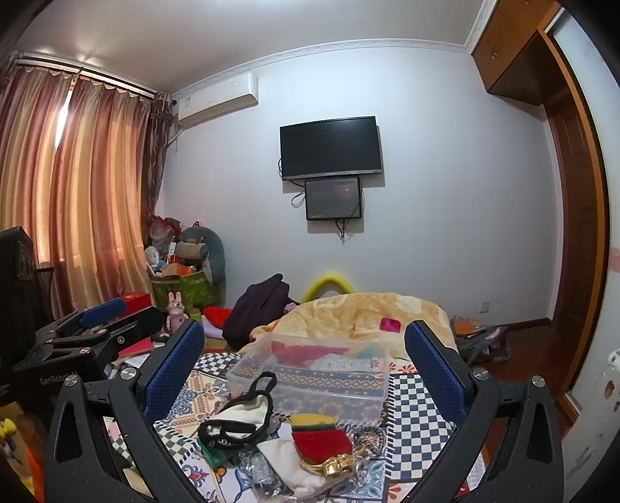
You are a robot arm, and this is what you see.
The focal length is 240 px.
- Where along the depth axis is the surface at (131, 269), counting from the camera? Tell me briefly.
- About 1.59 m.
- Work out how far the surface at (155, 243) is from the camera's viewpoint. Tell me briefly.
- It's roughly 1.91 m from the lens.
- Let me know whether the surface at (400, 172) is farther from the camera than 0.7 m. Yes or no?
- yes
